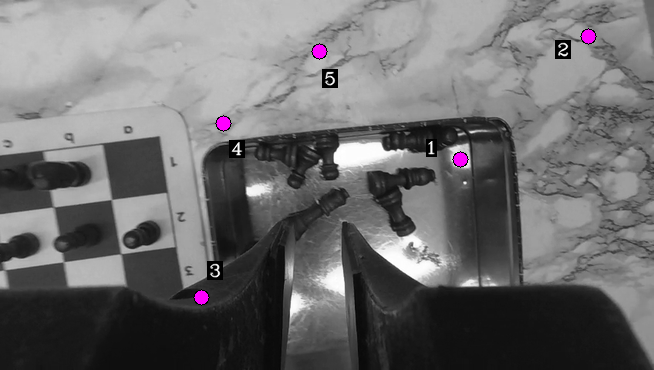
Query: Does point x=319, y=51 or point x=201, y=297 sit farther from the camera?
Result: point x=319, y=51
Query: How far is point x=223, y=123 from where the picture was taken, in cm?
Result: about 22.3 centimeters
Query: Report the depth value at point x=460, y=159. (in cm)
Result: about 23.3 centimeters
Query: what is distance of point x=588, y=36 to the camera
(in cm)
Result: about 23.8 centimeters
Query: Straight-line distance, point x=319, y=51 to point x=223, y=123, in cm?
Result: about 8.1 centimeters
